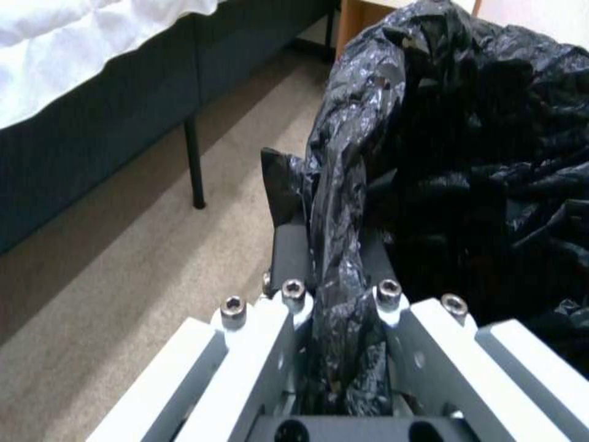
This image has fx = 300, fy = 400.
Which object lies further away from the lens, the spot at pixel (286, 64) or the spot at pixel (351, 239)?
the spot at pixel (286, 64)
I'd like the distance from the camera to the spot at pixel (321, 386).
roughly 9.4 centimeters
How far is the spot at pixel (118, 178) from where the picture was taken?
roughly 69.8 centimeters
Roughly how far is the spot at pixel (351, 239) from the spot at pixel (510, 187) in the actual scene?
roughly 13.2 centimeters
